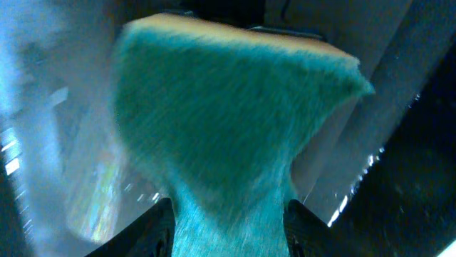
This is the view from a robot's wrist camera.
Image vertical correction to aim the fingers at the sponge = up
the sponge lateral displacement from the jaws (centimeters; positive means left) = -0.1
